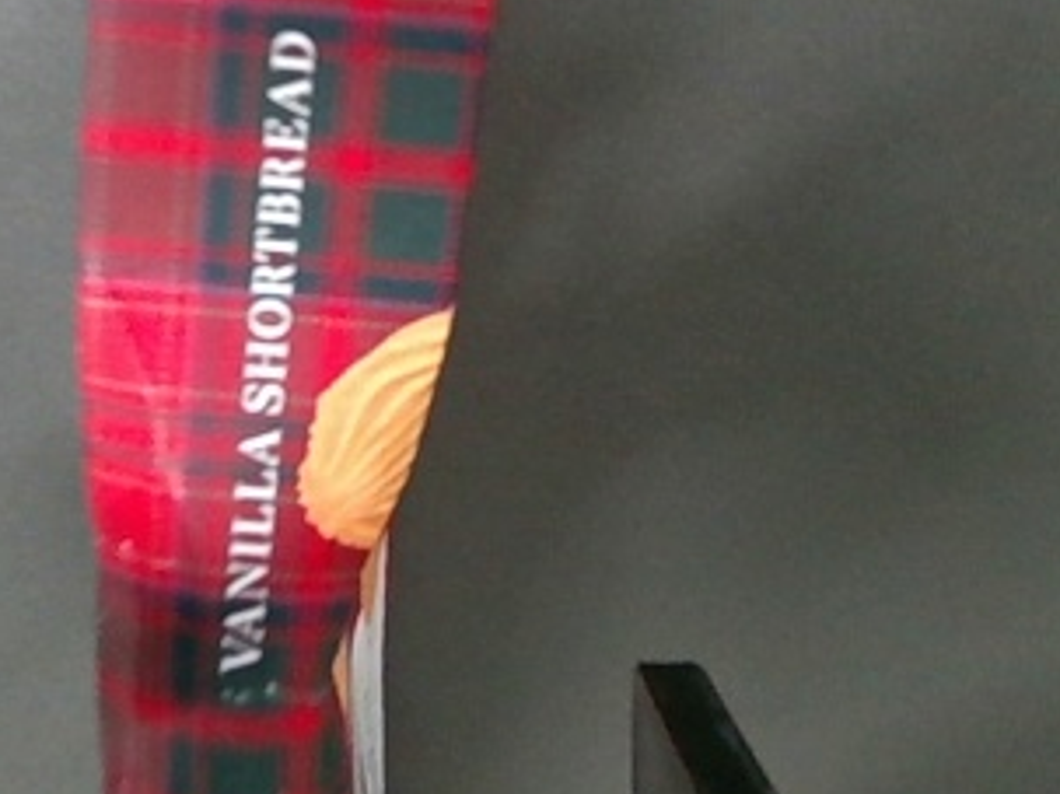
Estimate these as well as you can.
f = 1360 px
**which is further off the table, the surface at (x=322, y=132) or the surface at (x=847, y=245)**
the surface at (x=322, y=132)

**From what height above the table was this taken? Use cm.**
23.3 centimetres

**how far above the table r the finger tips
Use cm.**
8.7 centimetres

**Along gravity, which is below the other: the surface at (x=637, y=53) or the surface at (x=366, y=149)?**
the surface at (x=637, y=53)

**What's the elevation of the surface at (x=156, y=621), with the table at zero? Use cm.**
10.6 centimetres

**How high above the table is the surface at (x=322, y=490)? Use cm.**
10.5 centimetres

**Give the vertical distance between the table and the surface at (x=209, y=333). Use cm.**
10.5 centimetres

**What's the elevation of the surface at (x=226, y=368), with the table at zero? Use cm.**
10.5 centimetres

